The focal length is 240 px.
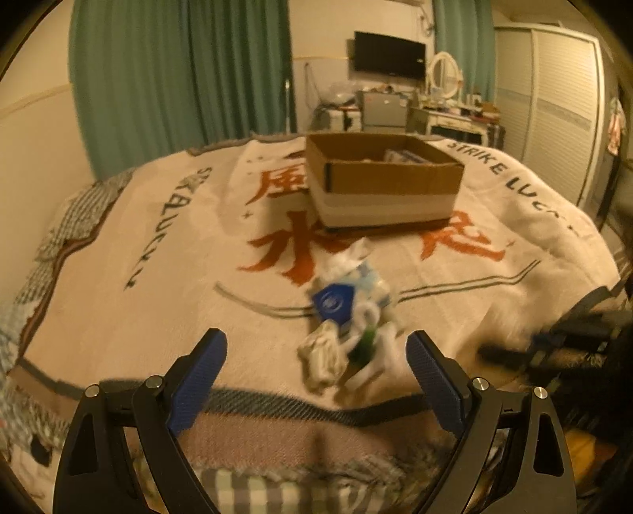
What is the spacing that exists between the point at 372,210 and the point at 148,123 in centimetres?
150.5

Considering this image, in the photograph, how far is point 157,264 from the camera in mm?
246

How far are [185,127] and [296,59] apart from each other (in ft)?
3.715

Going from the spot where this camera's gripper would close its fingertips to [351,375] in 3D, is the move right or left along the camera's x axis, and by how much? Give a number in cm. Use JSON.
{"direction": "right", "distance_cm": 3.1}

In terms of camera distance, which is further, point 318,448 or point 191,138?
point 191,138

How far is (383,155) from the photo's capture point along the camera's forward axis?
431 millimetres

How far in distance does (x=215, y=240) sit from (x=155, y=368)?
211 millimetres

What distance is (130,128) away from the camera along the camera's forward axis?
86.2cm

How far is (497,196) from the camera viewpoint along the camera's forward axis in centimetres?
38.0

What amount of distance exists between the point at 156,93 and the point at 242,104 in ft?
3.130

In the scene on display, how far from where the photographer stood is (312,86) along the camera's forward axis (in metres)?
1.766

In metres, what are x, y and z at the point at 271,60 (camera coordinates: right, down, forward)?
(-0.381, -1.842, 1.590)

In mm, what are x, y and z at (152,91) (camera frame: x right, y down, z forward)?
(-1018, -1098, 975)

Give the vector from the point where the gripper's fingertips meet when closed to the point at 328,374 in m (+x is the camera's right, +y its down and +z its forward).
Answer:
(0.011, 0.045, 0.037)

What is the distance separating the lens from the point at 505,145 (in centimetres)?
173.9

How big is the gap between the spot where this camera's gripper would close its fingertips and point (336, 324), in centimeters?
8.3

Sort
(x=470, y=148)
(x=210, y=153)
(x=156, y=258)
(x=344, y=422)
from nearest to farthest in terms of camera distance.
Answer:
(x=344, y=422) < (x=156, y=258) < (x=470, y=148) < (x=210, y=153)

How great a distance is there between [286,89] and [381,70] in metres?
0.908

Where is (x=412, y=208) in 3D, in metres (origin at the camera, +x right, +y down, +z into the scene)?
(0.135, -0.079, 0.309)

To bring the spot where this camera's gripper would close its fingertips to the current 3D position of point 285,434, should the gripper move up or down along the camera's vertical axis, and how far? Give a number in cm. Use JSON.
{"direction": "down", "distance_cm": 7.0}

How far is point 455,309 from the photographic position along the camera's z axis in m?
0.233

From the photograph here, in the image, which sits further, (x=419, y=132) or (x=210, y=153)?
(x=419, y=132)

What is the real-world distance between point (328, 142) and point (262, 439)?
0.437m

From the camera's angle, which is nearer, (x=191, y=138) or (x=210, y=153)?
(x=210, y=153)

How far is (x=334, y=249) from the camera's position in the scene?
0.316 m

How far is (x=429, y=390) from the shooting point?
0.081 metres

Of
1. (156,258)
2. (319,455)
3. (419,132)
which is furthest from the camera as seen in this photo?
(419,132)
